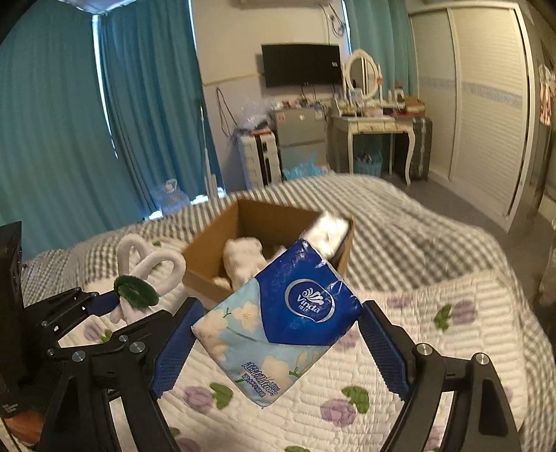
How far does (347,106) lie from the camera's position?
180.6cm

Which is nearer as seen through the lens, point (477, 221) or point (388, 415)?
point (388, 415)

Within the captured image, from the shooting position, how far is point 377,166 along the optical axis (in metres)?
1.932

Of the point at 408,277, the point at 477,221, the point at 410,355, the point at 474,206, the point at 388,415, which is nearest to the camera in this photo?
the point at 410,355

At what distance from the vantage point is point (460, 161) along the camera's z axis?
165.3cm

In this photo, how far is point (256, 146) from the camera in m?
1.666

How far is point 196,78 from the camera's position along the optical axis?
166.7cm

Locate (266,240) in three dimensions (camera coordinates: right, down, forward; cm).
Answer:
(-2.2, 2.8, 44.4)

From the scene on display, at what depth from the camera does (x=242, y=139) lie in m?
1.658

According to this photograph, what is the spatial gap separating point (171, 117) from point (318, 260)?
7.168ft

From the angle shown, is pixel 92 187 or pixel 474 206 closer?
pixel 92 187

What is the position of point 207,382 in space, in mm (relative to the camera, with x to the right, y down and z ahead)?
(-99, 214, 249)

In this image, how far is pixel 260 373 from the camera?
0.287 ft

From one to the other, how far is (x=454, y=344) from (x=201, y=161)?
2.228 m

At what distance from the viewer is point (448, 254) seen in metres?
0.309

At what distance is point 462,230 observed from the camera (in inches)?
12.67

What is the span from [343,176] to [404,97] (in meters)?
1.986

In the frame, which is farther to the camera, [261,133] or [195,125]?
[195,125]

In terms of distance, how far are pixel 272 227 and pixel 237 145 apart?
1.790 metres

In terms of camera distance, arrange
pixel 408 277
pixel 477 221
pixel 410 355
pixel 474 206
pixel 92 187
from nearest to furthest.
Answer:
1. pixel 410 355
2. pixel 408 277
3. pixel 92 187
4. pixel 477 221
5. pixel 474 206

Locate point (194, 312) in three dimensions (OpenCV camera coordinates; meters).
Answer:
(-0.040, 0.041, 0.099)

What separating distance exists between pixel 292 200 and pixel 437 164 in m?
2.286

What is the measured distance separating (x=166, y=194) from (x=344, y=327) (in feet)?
5.800
